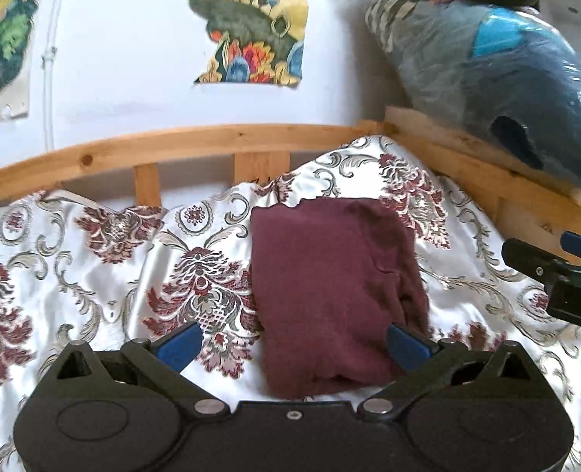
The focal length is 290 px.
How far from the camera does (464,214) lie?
1.527 feet

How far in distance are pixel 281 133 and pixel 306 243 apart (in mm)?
282

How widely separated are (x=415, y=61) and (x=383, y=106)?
26.5cm

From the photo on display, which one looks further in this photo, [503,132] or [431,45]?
[431,45]

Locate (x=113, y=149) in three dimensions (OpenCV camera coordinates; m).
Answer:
(-0.301, -0.152, 0.408)

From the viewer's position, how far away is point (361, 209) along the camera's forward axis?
403 mm

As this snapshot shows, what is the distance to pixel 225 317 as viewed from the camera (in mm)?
312

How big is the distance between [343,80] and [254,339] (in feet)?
2.044

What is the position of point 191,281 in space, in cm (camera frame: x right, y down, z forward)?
(-12.4, 5.5, 34.0)

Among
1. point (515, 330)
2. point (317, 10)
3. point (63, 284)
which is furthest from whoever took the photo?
point (317, 10)

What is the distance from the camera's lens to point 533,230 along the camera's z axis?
1.263ft

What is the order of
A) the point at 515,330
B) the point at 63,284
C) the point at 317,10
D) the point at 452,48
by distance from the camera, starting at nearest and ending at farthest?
the point at 515,330, the point at 63,284, the point at 452,48, the point at 317,10

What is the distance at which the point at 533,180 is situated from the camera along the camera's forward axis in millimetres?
359

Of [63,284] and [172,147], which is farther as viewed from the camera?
[172,147]

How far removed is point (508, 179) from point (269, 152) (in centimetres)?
46.1

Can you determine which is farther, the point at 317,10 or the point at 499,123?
the point at 317,10

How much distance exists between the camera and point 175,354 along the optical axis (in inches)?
4.26

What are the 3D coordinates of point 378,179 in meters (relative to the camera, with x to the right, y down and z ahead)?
(0.150, -0.099, 0.474)

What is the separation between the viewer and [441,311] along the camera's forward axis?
1.050 ft

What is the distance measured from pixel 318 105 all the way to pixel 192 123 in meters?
0.296

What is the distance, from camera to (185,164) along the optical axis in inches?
19.85

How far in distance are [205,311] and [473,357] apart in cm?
29.2

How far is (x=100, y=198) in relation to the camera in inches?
17.58
